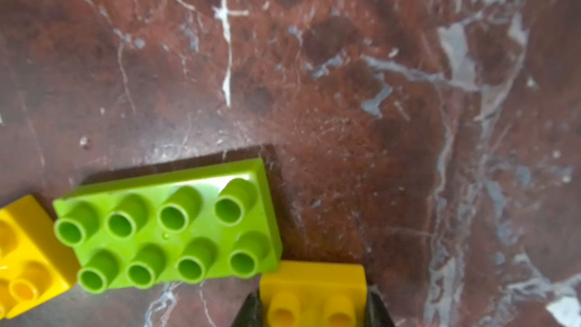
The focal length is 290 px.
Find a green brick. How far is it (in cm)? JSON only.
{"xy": [182, 225], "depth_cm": 8.1}
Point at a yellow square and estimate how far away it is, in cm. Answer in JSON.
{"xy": [312, 295], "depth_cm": 8.6}
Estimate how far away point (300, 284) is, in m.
0.086
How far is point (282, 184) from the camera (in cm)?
9.1
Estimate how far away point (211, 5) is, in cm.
7.7
